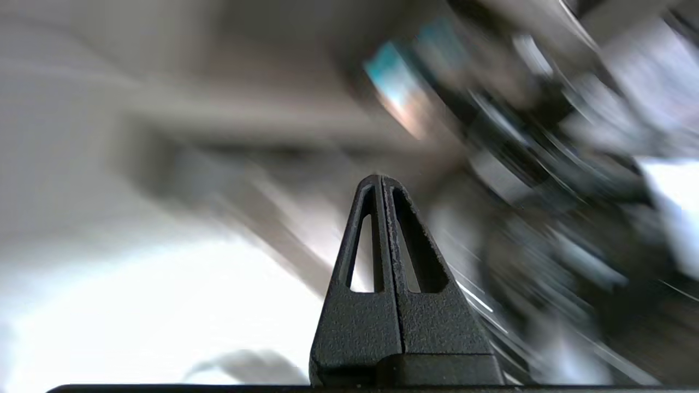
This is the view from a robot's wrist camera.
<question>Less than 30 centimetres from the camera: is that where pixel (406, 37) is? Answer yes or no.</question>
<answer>no</answer>
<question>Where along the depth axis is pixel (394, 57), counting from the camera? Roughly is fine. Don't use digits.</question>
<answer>seventy-eight centimetres</answer>
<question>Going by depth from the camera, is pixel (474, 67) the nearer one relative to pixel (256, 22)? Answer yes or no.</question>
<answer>no</answer>
